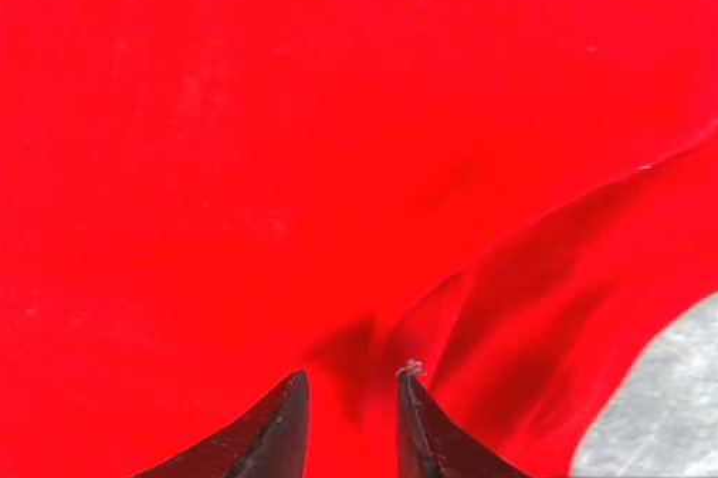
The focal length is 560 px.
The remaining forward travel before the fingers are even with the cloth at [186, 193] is 38mm.
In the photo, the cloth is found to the left of the gripper.
